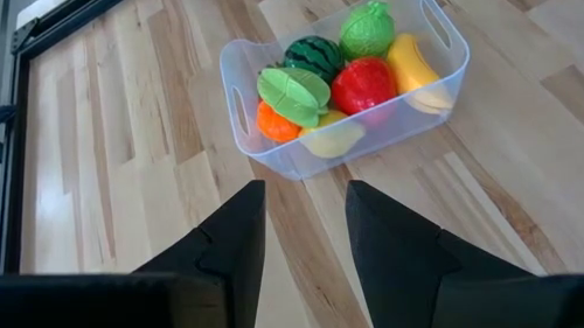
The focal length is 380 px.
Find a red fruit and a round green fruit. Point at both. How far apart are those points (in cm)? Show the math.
Red fruit: at (367, 84), depth ≈ 32.2 cm
Round green fruit: at (367, 30), depth ≈ 34.2 cm
Offset across the image ≈ 5.2 cm
Depth offset = 34.2 - 32.2 = 2.0 cm
Straight-line distance = sqrt(offset across the image^2 + depth offset^2) = sqrt(5.2^2 + 2.0^2) = 5.6 cm
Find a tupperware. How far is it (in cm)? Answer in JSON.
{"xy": [376, 140], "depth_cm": 33.2}
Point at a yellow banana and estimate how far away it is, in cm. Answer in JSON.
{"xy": [415, 68], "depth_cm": 32.8}
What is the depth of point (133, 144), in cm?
47.4
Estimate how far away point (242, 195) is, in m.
0.094
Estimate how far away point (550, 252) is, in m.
0.268
